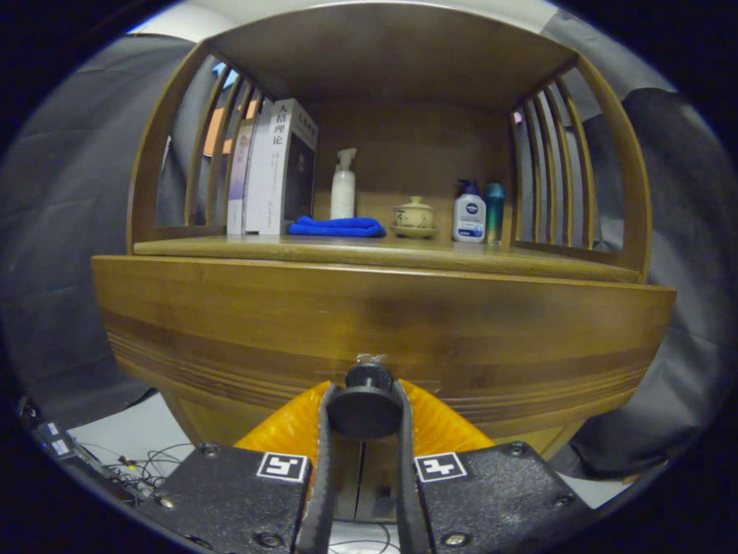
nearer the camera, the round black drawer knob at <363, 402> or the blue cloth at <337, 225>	round black drawer knob
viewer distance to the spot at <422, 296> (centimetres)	13.2
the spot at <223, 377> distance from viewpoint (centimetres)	15.5
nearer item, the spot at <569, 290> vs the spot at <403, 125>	spot at <569, 290>
